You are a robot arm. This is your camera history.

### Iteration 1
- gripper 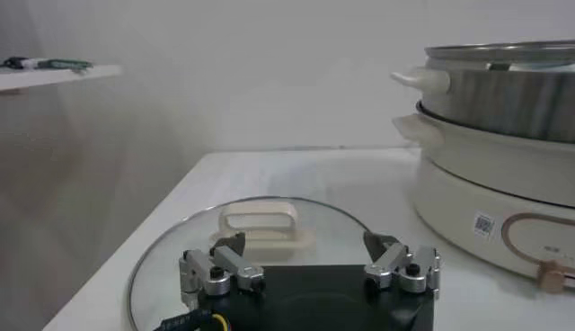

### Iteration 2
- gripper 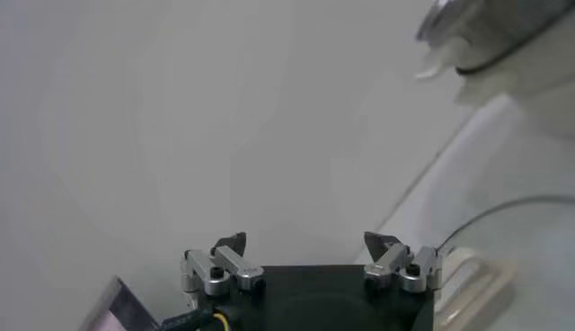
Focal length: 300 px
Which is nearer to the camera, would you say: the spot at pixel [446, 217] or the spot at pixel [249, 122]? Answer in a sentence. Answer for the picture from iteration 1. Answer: Between the spot at pixel [446, 217] and the spot at pixel [249, 122], the one that comes first in depth is the spot at pixel [446, 217].
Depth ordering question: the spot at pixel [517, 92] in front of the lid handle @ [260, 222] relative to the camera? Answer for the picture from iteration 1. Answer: yes
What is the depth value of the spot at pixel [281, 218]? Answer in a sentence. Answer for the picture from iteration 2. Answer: The spot at pixel [281, 218] appears at a camera distance of 715 mm.
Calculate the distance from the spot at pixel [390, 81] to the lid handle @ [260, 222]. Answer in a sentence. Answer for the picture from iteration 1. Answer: The distance separating the spot at pixel [390, 81] and the lid handle @ [260, 222] is roughly 460 mm.
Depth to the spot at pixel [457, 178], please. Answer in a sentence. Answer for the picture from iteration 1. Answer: The spot at pixel [457, 178] appears at a camera distance of 321 mm.
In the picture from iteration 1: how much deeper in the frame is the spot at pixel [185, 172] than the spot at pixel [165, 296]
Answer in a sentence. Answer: How much farther the spot at pixel [185, 172] is than the spot at pixel [165, 296] from the camera: 443 mm.
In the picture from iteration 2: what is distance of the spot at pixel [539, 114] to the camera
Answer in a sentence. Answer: Along the camera's viewing axis, the spot at pixel [539, 114] is 339 mm out.
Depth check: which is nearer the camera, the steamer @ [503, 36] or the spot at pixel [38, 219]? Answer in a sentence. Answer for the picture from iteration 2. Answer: Of the two, the steamer @ [503, 36] and the spot at pixel [38, 219], the one nearest the camera is the steamer @ [503, 36].
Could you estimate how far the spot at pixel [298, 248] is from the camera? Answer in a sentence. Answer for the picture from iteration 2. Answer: The spot at pixel [298, 248] appears at a camera distance of 724 mm.
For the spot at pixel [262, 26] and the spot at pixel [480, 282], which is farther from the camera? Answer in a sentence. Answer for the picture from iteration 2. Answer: Out of the spot at pixel [262, 26] and the spot at pixel [480, 282], the one further from the camera is the spot at pixel [262, 26].
